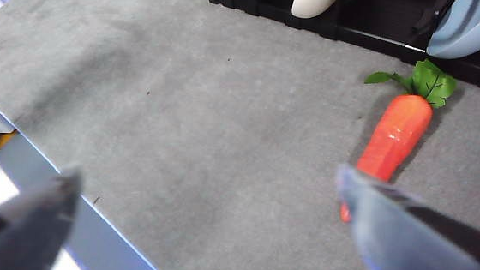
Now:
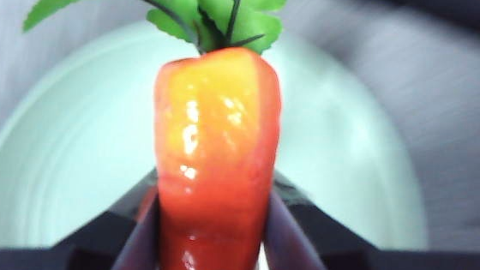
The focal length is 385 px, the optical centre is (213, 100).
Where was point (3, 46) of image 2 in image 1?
[163, 65]
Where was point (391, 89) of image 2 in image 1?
[337, 74]
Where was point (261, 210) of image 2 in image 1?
on the gripper
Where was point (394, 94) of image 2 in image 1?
[338, 76]
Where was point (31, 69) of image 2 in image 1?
[175, 73]
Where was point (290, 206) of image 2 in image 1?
on the gripper
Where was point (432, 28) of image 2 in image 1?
[360, 50]
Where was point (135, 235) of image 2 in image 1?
on the gripper
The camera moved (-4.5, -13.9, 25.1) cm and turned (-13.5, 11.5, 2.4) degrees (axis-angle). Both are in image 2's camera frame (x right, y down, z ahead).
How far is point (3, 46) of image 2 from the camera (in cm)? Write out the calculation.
Match in image 1: (163, 65)
Lens distortion: small
Corrected for the turn = (163, 65) rotated by (13.5, -11.5, -2.4) degrees = (72, -31)
Disparity in y = -31 - 46 = -77 px
Pixels from centre = -31 - 100 = -131 px
Depth = (focal length × move down - pixels from centre × move ahead) / disparity = (385 × (-13.9) - (-131) × 25.1) / (-77) = (-5351.5 - (-3288.1)) / (-77) = -2063.4 / (-77) = 26.8 cm
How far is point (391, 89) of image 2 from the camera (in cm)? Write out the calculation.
Match in image 1: (337, 74)
Lens distortion: small
Corrected for the turn = (337, 74) rotated by (13.5, -11.5, -2.4) degrees = (256, -21)
Disparity in x = 256 - 391 = -135 px
Pixels from centre = 256 - 213 = 43 px
Depth = (focal length × move right - pixels from centre × move ahead) / disparity = (385 × (-4.5) - 43 × 25.1) / (-135) = (-1732.5 - 1079.3) / (-135) = -2811.8 / (-135) = 20.8 cm
